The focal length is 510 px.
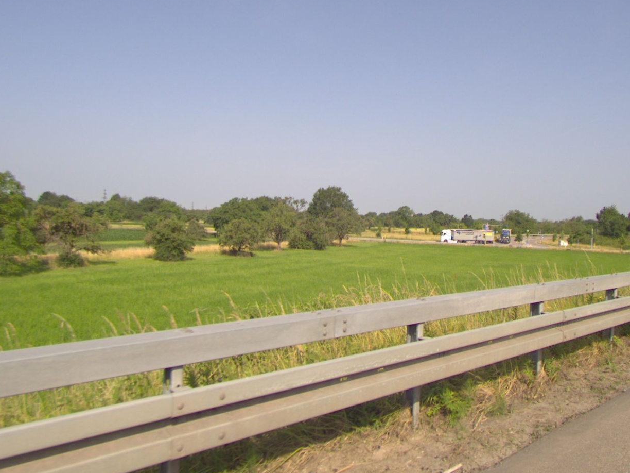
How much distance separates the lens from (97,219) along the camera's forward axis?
56.7 metres

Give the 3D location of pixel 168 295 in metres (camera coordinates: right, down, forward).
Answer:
(-10.29, 3.98, 36.30)

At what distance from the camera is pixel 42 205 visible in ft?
179

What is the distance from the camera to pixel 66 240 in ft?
180

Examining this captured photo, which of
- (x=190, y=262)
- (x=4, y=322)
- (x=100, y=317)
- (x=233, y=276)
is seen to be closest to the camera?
(x=4, y=322)

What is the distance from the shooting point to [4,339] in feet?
75.4

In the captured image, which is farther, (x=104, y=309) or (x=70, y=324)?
(x=104, y=309)

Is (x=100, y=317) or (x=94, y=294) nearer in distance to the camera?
(x=100, y=317)

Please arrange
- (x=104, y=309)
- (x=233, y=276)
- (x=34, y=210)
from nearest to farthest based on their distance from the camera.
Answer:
1. (x=104, y=309)
2. (x=233, y=276)
3. (x=34, y=210)

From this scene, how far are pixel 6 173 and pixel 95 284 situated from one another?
18057mm

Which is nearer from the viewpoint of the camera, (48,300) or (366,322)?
(366,322)

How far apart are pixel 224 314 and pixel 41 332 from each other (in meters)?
9.64

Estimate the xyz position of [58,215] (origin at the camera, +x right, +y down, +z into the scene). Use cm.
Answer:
(-2710, -214, 5482)

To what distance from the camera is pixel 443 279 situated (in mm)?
54908

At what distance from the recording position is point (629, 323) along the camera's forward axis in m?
7.27

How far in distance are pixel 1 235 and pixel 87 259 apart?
17.2m

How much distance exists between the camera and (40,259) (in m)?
59.0

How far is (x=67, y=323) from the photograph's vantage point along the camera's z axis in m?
26.4

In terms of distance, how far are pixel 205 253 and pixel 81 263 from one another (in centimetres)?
2446

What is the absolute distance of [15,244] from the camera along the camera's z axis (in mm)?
47339

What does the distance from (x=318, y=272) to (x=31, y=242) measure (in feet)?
94.2

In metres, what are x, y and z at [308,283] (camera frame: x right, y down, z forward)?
(-0.54, 4.06, 45.97)

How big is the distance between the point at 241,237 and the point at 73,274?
1368 inches
